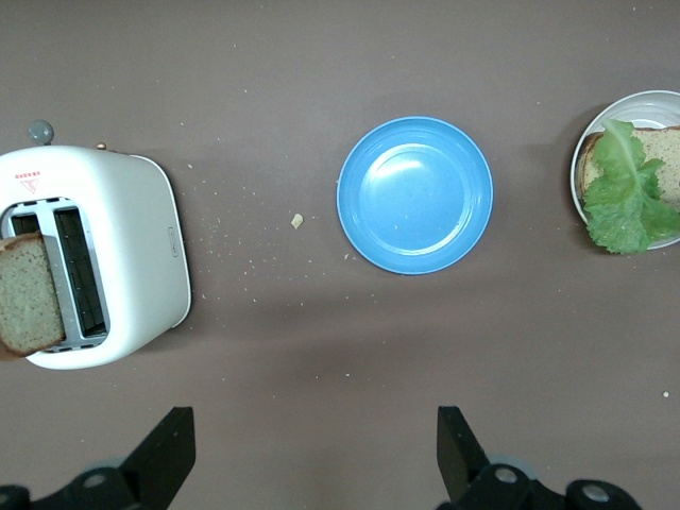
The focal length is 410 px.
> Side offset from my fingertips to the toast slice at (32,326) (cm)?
Left by 27.7 centimeters.
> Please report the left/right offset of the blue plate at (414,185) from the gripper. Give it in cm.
Right by 10.3 centimeters.
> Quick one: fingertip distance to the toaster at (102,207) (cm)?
Approximately 33.7 centimeters.
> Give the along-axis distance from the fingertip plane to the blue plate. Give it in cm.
Approximately 38.5 centimeters.
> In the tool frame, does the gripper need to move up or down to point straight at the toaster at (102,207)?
Up.
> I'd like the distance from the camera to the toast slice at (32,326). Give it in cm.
Approximately 37.6 centimeters.
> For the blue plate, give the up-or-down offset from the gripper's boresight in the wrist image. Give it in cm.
Up by 12.6 centimeters.
